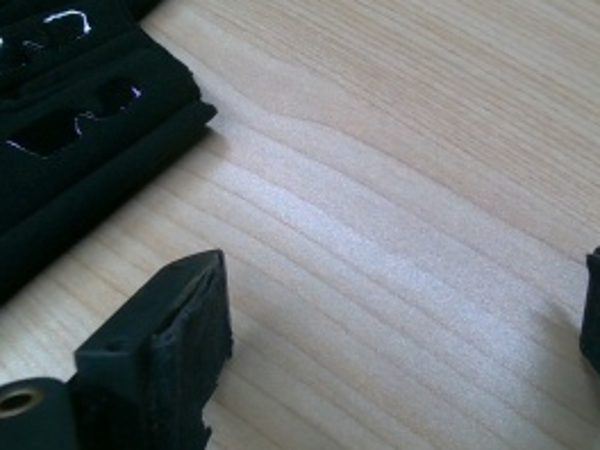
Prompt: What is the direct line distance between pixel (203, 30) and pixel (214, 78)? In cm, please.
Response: 2.1 centimeters

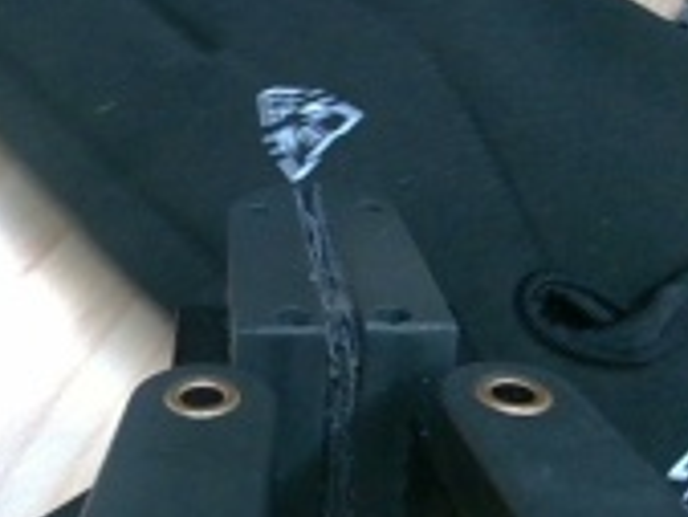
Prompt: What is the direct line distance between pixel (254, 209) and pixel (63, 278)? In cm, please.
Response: 5.1 centimeters

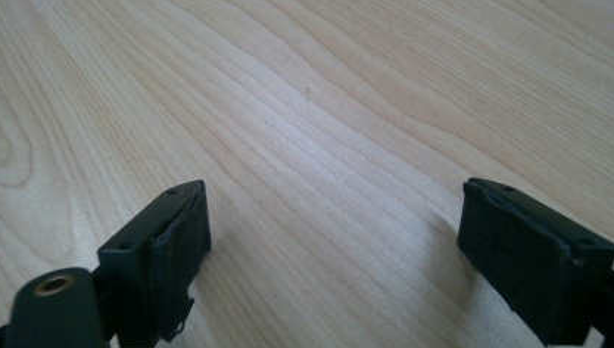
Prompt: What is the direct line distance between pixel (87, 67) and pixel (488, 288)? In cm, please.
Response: 17.7 centimeters

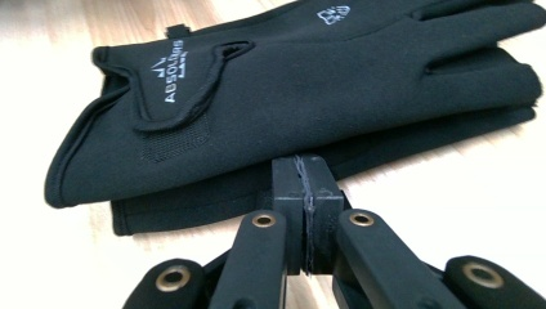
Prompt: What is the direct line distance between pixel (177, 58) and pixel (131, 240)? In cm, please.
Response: 7.9 centimeters

